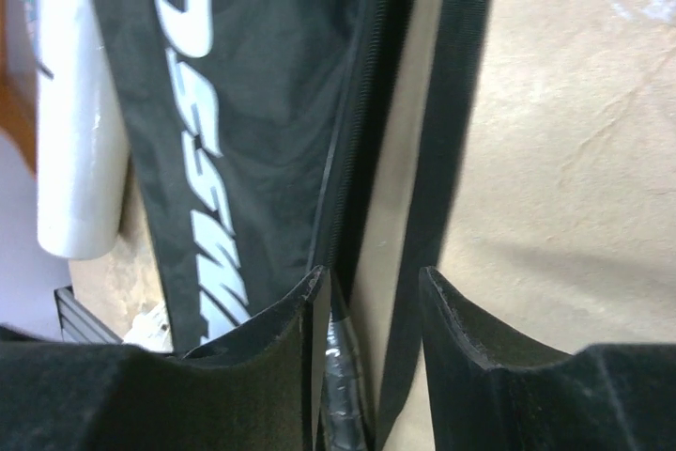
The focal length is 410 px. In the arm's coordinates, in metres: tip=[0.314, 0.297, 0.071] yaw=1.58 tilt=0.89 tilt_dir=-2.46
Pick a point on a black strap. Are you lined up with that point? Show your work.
Black strap: at (422, 244)
Going straight down, the gripper lands at: (454, 238)
Error right in the image ~ -0.017 m
Error up in the image ~ -0.006 m
Image right, in the arm's axes = (cos(yaw), sin(yaw)) = (cos(1.58), sin(1.58)) = (-0.009, 1.000)
Image up, in the arm's axes = (-sin(yaw), cos(yaw)) = (-1.000, -0.009)
Move = error right * image right + error up * image up = -0.017 * (-0.009, 1.000) + (-0.006) * (-1.000, -0.009) = (0.006, -0.017) m
New position = tip + move = (0.314, 0.297) + (0.006, -0.017) = (0.320, 0.280) m
Length of the move = sqrt(0.006**2 + (-0.017)**2) = 0.018 m
Lined up (within 0.02 m)? 0.018 < 0.02, so yes
